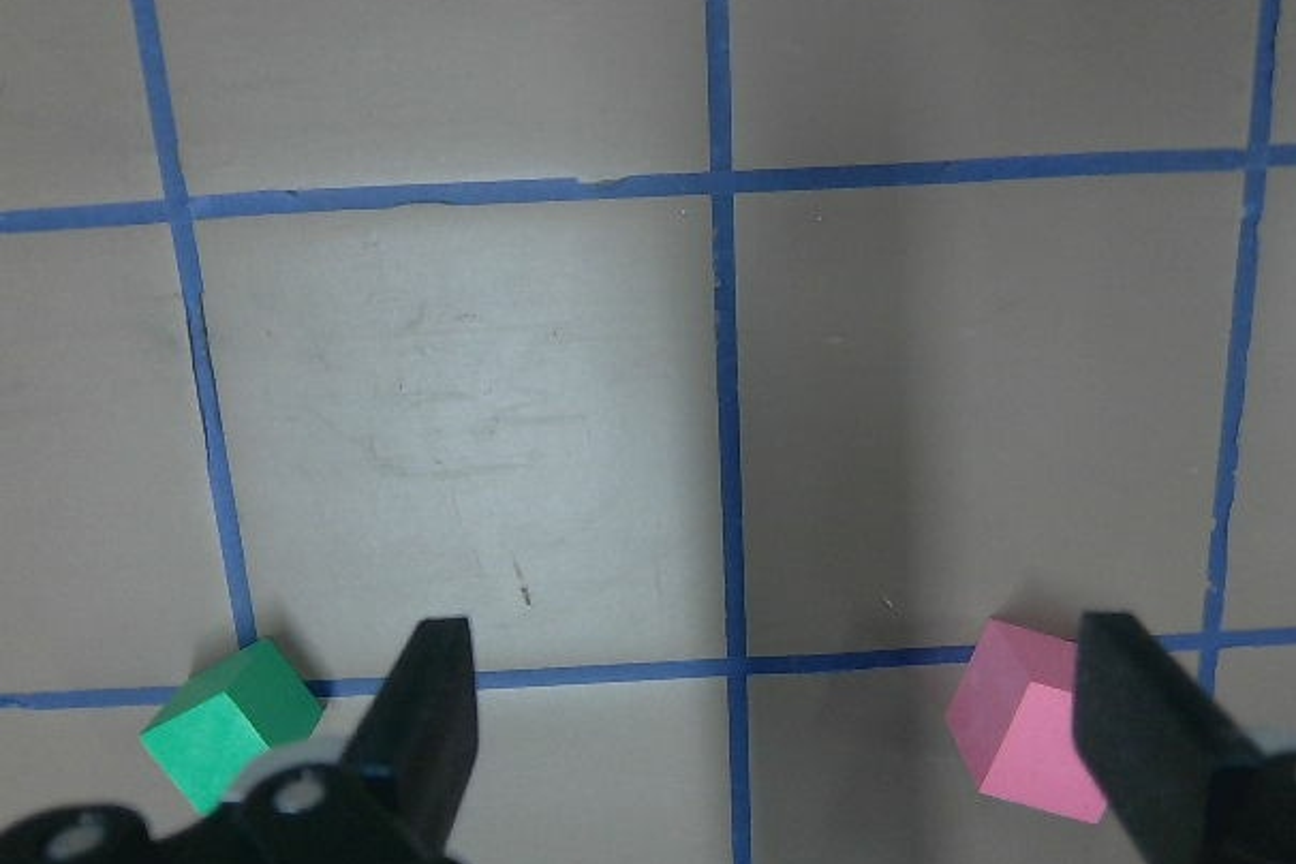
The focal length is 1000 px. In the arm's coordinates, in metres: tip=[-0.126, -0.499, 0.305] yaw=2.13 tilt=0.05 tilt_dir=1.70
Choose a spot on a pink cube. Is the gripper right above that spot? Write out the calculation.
Pink cube: pixel (1027, 743)
Going straight down, the gripper lands at: (713, 327)
Error right in the picture ~ 0.137 m
Error up in the picture ~ -0.183 m
Picture right, in the arm's axes = (cos(yaw), sin(yaw)) = (cos(2.13), sin(2.13)) = (-0.531, 0.848)
Picture up, in the arm's axes = (-sin(yaw), cos(yaw)) = (-0.848, -0.531)
Move = error right * picture right + error up * picture up = 0.137 * (-0.531, 0.848) + (-0.183) * (-0.848, -0.531) = (0.082, 0.213) m
New position = tip + move = (-0.126, -0.499) + (0.082, 0.213) = (-0.044, -0.286) m
Distance to move = sqrt(0.082**2 + 0.213**2) = 0.228 m
Lined up (within 0.02 m)? 0.228 >= 0.02, so no
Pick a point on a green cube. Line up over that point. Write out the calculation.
Green cube: pixel (221, 726)
Going straight down, the gripper lands at: (713, 327)
Error right in the picture ~ -0.226 m
Error up in the picture ~ -0.170 m
Picture right, in the arm's axes = (cos(yaw), sin(yaw)) = (cos(2.13), sin(2.13)) = (-0.531, 0.848)
Picture up, in the arm's axes = (-sin(yaw), cos(yaw)) = (-0.848, -0.531)
Move = error right * picture right + error up * picture up = -0.226 * (-0.531, 0.848) + (-0.170) * (-0.848, -0.531) = (0.264, -0.101) m
New position = tip + move = (-0.126, -0.499) + (0.264, -0.101) = (0.138, -0.600) m
Distance to move = sqrt(0.264**2 + (-0.101)**2) = 0.283 m
Lined up before the move (within 0.02 m)? 0.283 >= 0.02, so no
